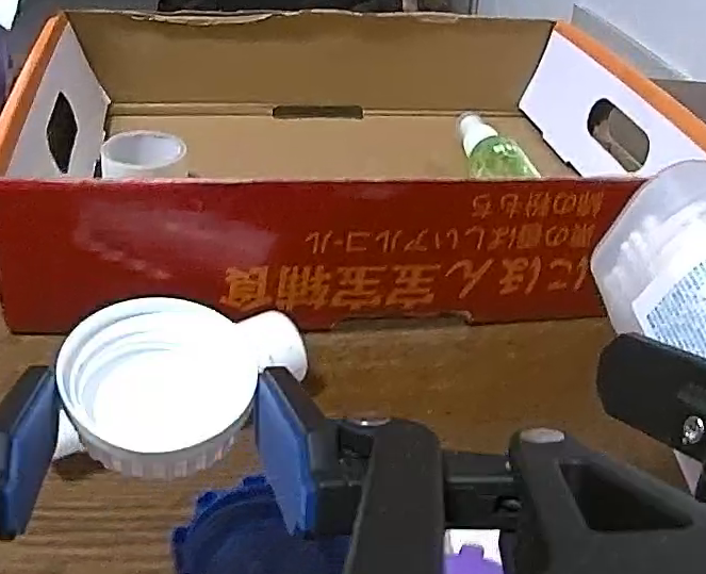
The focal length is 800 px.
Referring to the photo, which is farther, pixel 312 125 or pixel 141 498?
pixel 312 125

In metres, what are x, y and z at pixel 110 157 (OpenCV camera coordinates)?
(-0.125, -0.067, 0.395)

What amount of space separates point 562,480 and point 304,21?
428mm

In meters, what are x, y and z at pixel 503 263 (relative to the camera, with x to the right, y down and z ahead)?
(0.062, -0.009, 0.324)

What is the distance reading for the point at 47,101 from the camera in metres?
0.355

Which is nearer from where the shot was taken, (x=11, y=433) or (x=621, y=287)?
(x=11, y=433)

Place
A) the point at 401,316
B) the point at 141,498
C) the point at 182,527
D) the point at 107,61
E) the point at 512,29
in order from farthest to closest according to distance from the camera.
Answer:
1. the point at 512,29
2. the point at 107,61
3. the point at 401,316
4. the point at 141,498
5. the point at 182,527

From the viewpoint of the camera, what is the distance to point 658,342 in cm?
16.2

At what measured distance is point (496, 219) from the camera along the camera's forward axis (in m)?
0.309

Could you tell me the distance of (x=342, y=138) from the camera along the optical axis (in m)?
0.486

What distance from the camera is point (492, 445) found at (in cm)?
28.5

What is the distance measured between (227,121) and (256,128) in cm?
2.0

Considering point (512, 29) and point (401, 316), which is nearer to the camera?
point (401, 316)

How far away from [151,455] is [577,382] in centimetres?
21.8

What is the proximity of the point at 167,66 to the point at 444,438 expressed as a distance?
306 mm

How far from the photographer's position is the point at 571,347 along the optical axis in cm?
33.6

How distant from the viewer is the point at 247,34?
0.474 meters

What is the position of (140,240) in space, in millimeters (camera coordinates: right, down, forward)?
(-77, -17, 284)

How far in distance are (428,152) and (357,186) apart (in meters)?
0.204

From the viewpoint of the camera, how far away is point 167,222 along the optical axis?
281 mm

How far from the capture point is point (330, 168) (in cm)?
45.4

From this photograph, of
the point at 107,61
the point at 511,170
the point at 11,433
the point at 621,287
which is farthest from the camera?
the point at 107,61

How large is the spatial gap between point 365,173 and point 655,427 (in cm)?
31.7
